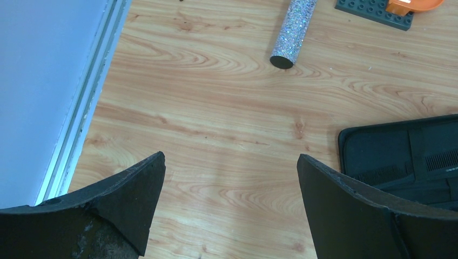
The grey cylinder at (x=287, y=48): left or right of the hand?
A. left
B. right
B. right
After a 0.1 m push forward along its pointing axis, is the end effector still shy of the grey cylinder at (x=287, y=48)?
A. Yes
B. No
A. Yes
